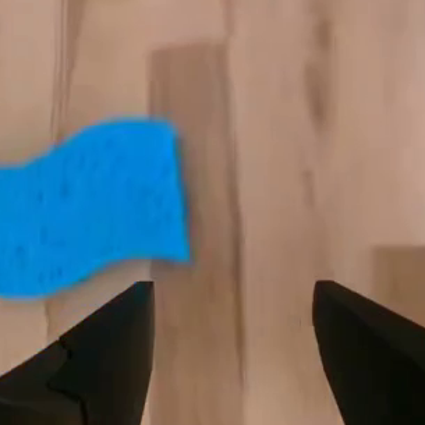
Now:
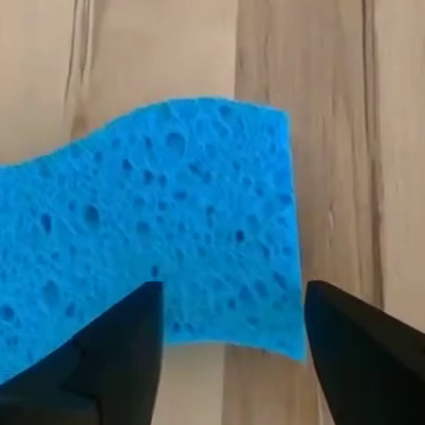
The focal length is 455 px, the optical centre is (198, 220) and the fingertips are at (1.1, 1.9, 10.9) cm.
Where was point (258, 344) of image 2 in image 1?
[167, 258]
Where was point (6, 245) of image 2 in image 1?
[18, 211]
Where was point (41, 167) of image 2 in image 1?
[37, 164]
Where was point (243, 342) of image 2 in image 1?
[159, 257]
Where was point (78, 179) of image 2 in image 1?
[56, 165]
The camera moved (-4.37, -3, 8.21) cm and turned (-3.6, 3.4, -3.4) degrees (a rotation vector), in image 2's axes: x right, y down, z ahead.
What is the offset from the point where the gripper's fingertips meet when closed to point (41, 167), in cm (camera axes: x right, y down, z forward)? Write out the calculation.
Same point in image 1: (37, 164)
Lens distortion: small
Corrected for the turn = (37, 164) rotated by (3.6, -3.4, 3.4) degrees = (9, 122)
Shift in y = 122 - 167 = -45 px
Pixels from centre = 122 - 220 = -98 px
Depth = (focal length * move down - pixels from centre * move ahead) / shift = (455 * (-3) - (-98) * 8.21) / (-45) = (-1365 - (-804.58)) / (-45) = -560.42 / (-45) = 12.5 cm
Right of the camera = (x - centre x) * depth / focal length = (41 - 198) * 12.5 / 455 = -4.3 cm
Down from the camera = (y - centre y) * depth / focal length = (167 - 220) * 12.5 / 455 = -1.5 cm
Offset = (right, down, depth) - fingertips = (-4.3, -1.5, 12.5) - (1.1, 1.9, 10.9) = (-5.4, -3.4, 1.6) cm
Would the fingertips close on that exact spot? no
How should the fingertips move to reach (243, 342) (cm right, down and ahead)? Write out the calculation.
Same point in image 1: (159, 257)
Lens distortion: small
Corrected for the turn = (159, 257) rotated by (3.6, -3.4, 3.4) degrees = (131, 225)
Shift in y = 225 - 342 = -117 px
Pixels from centre = 225 - 220 = 5 px
Depth = (focal length * move down - pixels from centre * move ahead) / shift = (455 * (-3) - 5 * 8.21) / (-117) = (-1365 - 41.05) / (-117) = -1406.05 / (-117) = 12.0 cm
Right of the camera = (x - centre x) * depth / focal length = (243 - 198) * 12.0 / 455 = 1.2 cm
Down from the camera = (y - centre y) * depth / focal length = (342 - 220) * 12.0 / 455 = 3.2 cm
Offset = (right, down, depth) - fingertips = (1.2, 3.2, 12.0) - (1.1, 1.9, 10.9) = (0.1, 1.3, 1.1) cm
Would the fingertips close on that exact spot? maybe
